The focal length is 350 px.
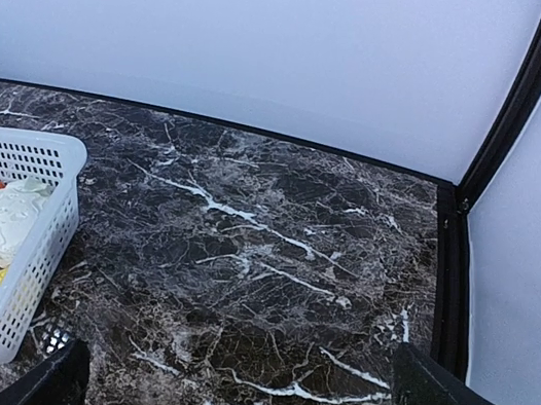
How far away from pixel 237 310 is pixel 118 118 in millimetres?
363

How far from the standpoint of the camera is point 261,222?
1.326 ft

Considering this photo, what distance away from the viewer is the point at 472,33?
340 mm

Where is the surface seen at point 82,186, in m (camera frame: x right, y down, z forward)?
(-0.245, -0.020, 0.416)

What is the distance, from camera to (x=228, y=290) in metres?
0.346

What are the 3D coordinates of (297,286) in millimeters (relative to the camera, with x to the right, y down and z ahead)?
(29, 86, 355)

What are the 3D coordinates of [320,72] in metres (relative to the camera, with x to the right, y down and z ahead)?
(0.069, -0.172, 0.446)

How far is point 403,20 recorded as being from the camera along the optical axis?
36.0 cm

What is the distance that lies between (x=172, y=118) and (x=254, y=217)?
0.225m

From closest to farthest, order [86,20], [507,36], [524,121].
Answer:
[507,36] → [524,121] → [86,20]

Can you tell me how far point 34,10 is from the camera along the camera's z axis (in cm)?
47.4

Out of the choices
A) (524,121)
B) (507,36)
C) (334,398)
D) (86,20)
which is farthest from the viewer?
(86,20)

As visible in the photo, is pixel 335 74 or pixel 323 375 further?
pixel 335 74

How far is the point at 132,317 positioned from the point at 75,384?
0.254m

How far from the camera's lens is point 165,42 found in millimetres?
473

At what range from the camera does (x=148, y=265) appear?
1.162 feet

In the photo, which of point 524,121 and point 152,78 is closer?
point 524,121

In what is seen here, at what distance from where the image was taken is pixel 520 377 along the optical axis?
0.814ft

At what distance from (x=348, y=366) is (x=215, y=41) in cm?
43.3

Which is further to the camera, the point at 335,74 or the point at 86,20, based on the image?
the point at 86,20

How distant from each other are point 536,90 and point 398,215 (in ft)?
0.785

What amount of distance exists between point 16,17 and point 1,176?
15.20 inches

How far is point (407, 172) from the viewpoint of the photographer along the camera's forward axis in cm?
50.2
